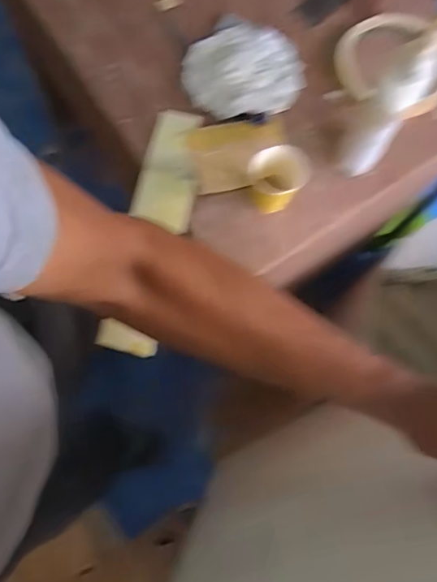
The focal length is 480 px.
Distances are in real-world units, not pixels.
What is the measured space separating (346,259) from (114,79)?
106.1 cm

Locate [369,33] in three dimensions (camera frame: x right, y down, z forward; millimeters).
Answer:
(254, -437, 807)

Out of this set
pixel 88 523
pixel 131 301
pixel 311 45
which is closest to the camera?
pixel 131 301

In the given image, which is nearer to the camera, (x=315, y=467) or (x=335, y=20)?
(x=315, y=467)

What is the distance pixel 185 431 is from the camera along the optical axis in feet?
4.384

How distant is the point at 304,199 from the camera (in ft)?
2.411

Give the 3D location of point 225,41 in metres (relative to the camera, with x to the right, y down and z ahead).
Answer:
(0.010, -0.420, 0.787)

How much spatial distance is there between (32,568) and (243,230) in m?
1.118

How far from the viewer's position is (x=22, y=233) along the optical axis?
23.2cm

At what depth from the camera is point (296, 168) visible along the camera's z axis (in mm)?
666

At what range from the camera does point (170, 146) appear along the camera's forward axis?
750mm

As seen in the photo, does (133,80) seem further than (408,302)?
No

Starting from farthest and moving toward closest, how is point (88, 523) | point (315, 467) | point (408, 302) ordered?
1. point (88, 523)
2. point (408, 302)
3. point (315, 467)

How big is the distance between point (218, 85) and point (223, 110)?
4.6 cm

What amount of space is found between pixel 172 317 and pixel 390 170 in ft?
1.797

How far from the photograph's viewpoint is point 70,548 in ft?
4.276

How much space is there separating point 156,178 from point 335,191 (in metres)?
0.278

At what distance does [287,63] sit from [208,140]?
194mm

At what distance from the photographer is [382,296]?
3.832ft

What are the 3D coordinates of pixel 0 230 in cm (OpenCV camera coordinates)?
(-10.3, -2.9, 22.0)

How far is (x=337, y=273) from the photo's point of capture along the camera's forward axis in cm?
164.3

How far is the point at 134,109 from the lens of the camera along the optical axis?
0.759 meters

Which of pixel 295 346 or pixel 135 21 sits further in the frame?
pixel 135 21
